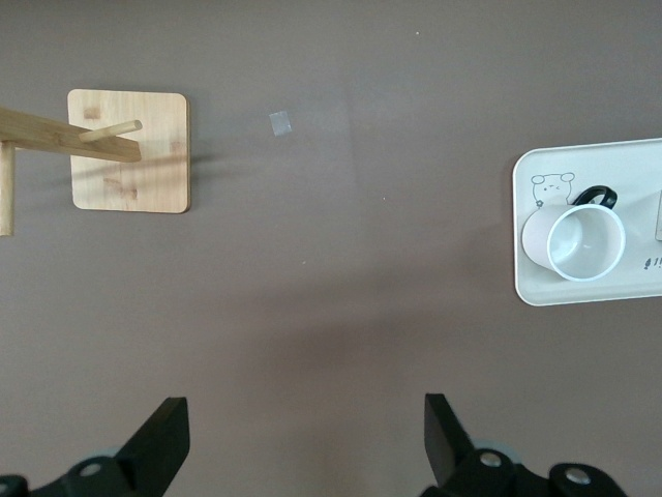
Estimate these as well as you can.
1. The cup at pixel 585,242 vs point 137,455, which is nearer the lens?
Point 137,455
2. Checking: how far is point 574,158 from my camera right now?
0.547 metres
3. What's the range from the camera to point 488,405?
0.602 metres
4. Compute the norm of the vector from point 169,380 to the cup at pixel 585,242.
0.639 metres
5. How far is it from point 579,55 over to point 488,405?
0.507 metres
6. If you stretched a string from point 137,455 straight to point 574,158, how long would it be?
0.610 metres
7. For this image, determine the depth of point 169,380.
0.602 metres
